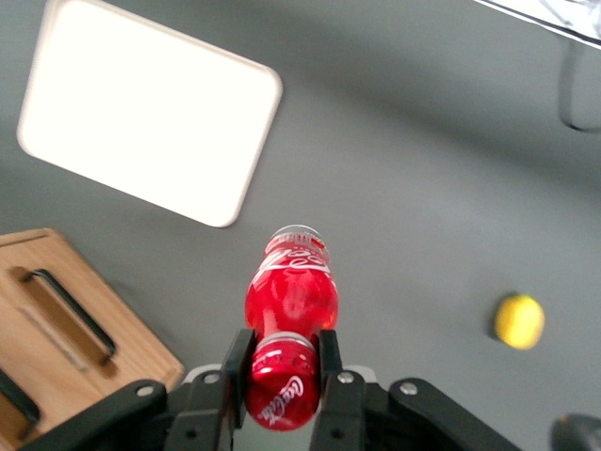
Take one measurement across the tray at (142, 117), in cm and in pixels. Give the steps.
Physical size: about 39.3 cm
Edges: (32, 65), (259, 154)
Size in the image = sqrt((259 - 32)^2 + (154 - 65)^2) = 244 px
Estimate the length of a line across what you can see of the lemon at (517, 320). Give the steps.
Physical size: about 8.5 cm
Edges: (506, 344), (530, 296)
Size in the image = sqrt((530 - 506)^2 + (344 - 296)^2) = 54 px
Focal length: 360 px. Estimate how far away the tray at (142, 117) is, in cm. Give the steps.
Depth = focal length * physical size / size in the image = 360 * 39.3 / 244 = 58.0 cm
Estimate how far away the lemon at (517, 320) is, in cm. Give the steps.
Depth = focal length * physical size / size in the image = 360 * 8.5 / 54 = 56.7 cm
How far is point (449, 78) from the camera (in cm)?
55.1
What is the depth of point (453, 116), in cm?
55.9
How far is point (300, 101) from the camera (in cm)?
56.6
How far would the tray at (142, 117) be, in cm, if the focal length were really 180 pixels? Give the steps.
Depth = focal length * physical size / size in the image = 180 * 39.3 / 244 = 29.0 cm
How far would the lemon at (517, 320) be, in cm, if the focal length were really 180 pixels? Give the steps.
Depth = focal length * physical size / size in the image = 180 * 8.5 / 54 = 28.3 cm
